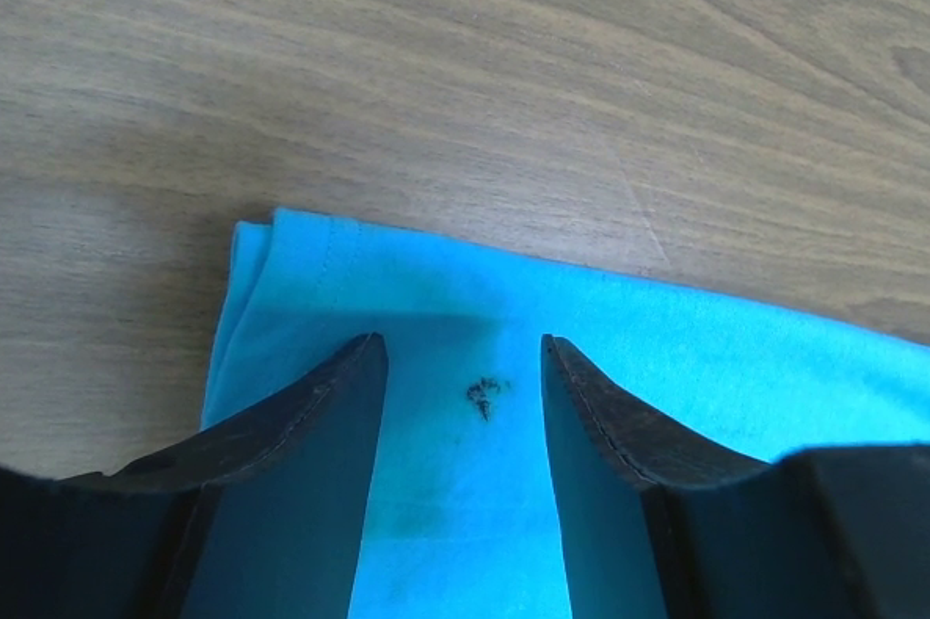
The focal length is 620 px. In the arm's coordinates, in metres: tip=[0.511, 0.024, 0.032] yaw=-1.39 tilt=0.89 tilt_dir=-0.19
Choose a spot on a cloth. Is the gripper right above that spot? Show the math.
Cloth: pixel (461, 568)
Spot straight below the gripper: (450, 341)
Error right in the picture ≈ 0.005 m
Error up in the picture ≈ -0.066 m
Picture right, in the arm's axes = (cos(yaw), sin(yaw)) = (cos(-1.39), sin(-1.39)) = (0.180, -0.984)
Picture up, in the arm's axes = (-sin(yaw), cos(yaw)) = (0.984, 0.180)
Move = error right × picture right + error up × picture up = 0.005 × (0.180, -0.984) + (-0.066) × (0.984, 0.180) = (-0.064, -0.017) m
Target = tip + move = (0.511, 0.024) + (-0.064, -0.017) = (0.447, 0.007) m
Distance to move = √((-0.064)² + (-0.017)²) = 0.066 m
Lined up (within 0.02 m)? 0.066 ≥ 0.02, so no
